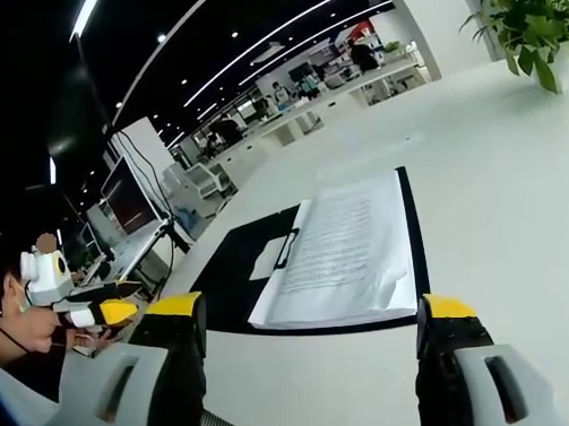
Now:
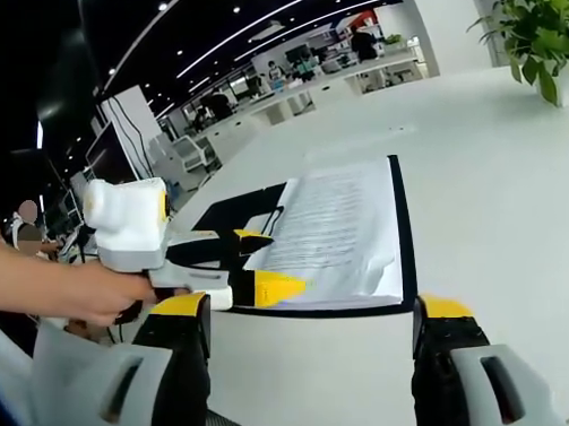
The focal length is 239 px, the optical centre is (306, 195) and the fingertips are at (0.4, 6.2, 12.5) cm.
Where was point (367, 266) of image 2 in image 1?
[380, 281]
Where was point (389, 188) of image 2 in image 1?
[399, 201]
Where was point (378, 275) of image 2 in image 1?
[391, 289]
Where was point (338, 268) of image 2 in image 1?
[353, 285]
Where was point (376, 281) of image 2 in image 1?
[389, 295]
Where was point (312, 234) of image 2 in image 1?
[327, 253]
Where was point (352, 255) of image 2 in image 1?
[365, 272]
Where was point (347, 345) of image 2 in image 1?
[363, 357]
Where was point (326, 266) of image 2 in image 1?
[341, 283]
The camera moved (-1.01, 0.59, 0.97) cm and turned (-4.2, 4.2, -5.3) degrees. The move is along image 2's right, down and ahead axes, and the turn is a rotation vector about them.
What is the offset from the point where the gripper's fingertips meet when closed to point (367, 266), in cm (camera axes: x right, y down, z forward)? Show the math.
Match in image 1: (380, 281)
Lens distortion: too large to triangulate
Estimated depth ~ 23.4 cm
Right of the camera ~ 6.3 cm
Down from the camera ~ 7.3 cm
From the fingertips = (right, down, depth) - fingertips = (6.3, 7.3, 23.4) - (0.4, 6.2, 12.5) = (5.9, 1.1, 10.9) cm
Would the fingertips close on that exact spot? no
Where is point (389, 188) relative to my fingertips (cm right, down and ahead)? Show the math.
Match in image 1: (399, 201)
Lens distortion: too large to triangulate
Estimated depth ~ 34.9 cm
Right of the camera ~ 12.7 cm
Down from the camera ~ -1.2 cm
From the fingertips = (right, down, depth) - fingertips = (12.7, -1.2, 34.9) - (0.4, 6.2, 12.5) = (12.3, -7.4, 22.4) cm
Would the fingertips close on that exact spot? no
